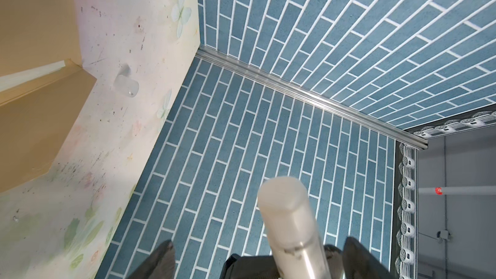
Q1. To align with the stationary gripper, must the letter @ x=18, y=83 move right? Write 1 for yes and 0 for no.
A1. 1

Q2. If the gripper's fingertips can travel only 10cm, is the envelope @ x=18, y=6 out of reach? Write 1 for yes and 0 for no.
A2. 1

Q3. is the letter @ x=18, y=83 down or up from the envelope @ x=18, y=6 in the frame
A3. Down

